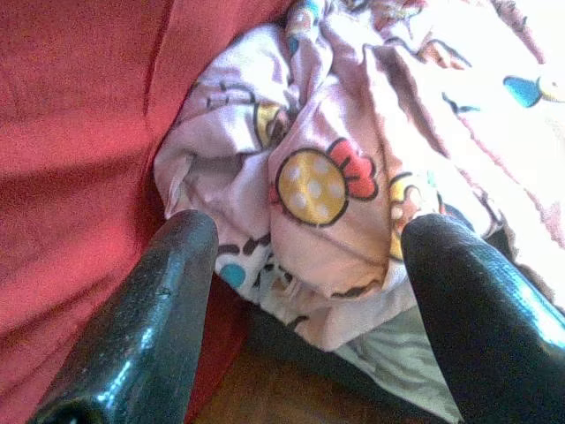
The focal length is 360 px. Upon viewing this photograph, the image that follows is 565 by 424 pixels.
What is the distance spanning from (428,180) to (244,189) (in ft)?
0.556

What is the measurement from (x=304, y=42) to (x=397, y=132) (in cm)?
17.1

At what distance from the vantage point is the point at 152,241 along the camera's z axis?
3.29 inches

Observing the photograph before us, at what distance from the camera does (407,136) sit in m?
0.334

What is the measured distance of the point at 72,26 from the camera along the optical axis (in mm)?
135

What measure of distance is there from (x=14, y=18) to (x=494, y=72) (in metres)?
0.552

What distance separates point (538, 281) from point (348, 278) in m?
0.203

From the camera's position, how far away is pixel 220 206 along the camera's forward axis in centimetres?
34.4

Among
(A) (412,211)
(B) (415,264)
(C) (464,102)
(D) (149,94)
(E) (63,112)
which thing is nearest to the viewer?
(B) (415,264)

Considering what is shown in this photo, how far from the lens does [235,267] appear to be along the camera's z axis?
0.337 m

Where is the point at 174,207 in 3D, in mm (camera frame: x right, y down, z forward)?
(-104, -3, 344)

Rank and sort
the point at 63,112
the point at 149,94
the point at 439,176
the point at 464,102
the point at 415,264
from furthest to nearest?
the point at 464,102, the point at 439,176, the point at 149,94, the point at 63,112, the point at 415,264

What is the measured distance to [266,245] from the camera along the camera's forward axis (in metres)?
0.345

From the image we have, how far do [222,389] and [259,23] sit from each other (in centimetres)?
61.9

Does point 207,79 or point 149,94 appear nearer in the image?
point 149,94

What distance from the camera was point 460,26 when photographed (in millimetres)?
611

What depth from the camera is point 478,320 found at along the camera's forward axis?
0.219 ft

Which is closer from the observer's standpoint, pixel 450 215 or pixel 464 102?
pixel 450 215

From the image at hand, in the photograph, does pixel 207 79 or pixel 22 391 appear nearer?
pixel 22 391

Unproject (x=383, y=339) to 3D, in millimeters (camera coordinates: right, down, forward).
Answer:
(120, 152, 418)

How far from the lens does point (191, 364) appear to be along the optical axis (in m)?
0.076

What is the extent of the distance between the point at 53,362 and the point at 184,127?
22.1 cm

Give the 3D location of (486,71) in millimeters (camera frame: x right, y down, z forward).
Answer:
(287, -194, 493)
